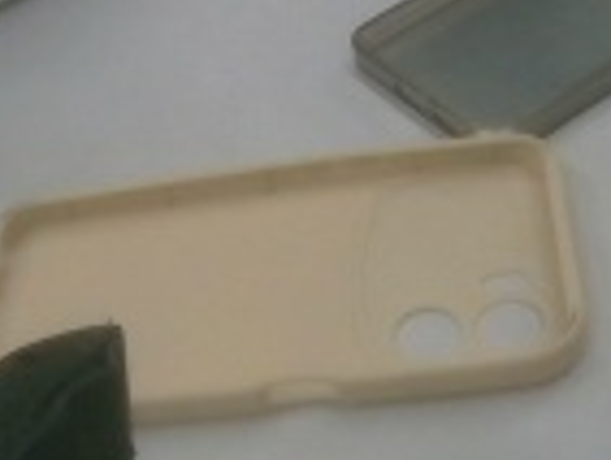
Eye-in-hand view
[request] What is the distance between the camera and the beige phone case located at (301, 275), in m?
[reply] 0.261
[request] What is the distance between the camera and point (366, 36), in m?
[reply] 0.331
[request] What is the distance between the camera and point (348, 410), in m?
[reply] 0.227
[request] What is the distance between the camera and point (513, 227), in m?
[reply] 0.255
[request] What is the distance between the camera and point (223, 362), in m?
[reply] 0.247
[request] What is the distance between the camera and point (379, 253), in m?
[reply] 0.260
